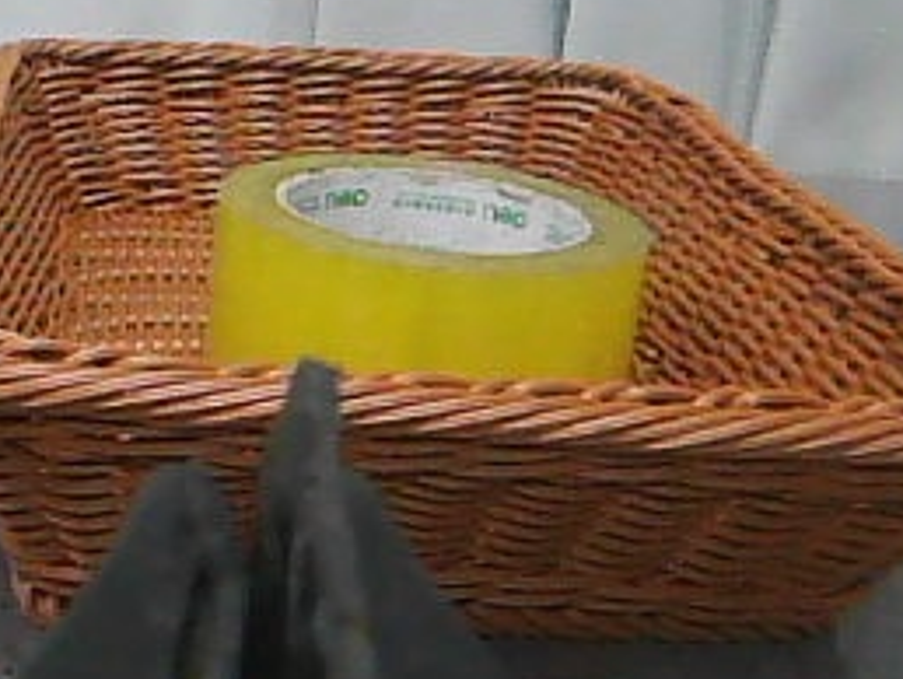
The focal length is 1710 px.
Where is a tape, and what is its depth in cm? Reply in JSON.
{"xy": [358, 260], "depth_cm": 39.2}
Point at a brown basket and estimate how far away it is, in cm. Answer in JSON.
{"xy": [824, 404], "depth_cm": 31.9}
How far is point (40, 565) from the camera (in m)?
0.336
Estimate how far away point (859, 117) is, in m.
0.819
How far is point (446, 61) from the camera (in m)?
0.627
